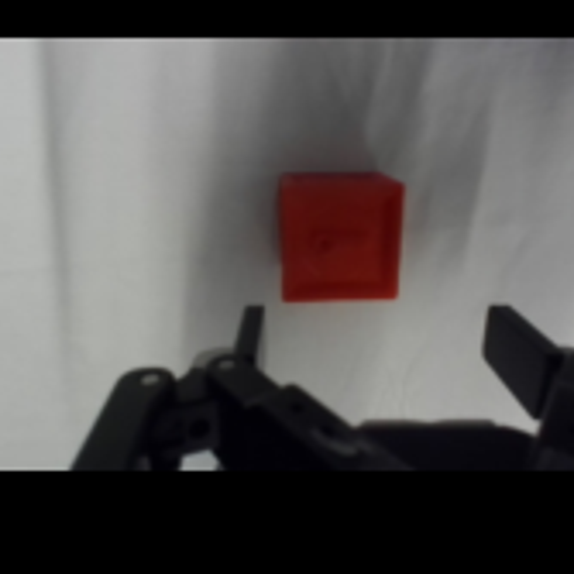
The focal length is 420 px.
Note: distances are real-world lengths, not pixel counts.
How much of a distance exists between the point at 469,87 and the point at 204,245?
0.17 metres

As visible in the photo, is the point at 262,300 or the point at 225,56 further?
the point at 262,300

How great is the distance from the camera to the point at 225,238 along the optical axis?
237 millimetres

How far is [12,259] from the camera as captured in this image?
243 millimetres

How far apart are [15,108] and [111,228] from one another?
2.98 inches

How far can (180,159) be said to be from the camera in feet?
0.73

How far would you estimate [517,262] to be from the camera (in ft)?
0.78

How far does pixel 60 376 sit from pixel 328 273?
19.1cm

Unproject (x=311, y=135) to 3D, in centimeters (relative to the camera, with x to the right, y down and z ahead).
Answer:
(1.3, -8.1, 21.6)

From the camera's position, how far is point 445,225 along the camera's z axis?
9.11 inches

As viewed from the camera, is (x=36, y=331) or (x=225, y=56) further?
(x=36, y=331)

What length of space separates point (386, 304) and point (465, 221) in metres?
0.07

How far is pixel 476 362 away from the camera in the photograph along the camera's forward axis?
0.860 feet

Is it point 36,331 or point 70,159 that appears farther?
point 36,331

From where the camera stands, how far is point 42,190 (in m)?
0.23

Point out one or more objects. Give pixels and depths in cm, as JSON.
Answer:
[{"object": "red cube", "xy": [341, 235], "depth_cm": 18.0}]

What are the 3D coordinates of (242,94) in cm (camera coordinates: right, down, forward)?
(-2.3, -10.0, 21.0)

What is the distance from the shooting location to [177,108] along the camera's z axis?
213 mm
